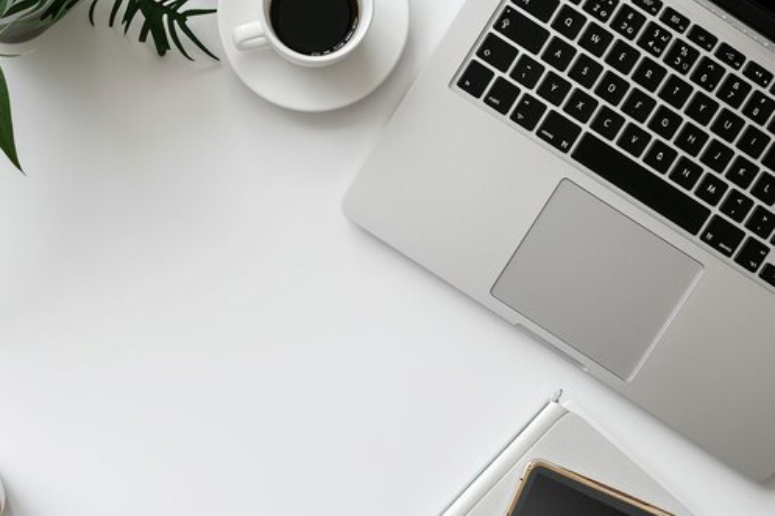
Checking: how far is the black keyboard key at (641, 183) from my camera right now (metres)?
about 0.97 metres
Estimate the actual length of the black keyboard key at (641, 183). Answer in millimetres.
about 92 millimetres
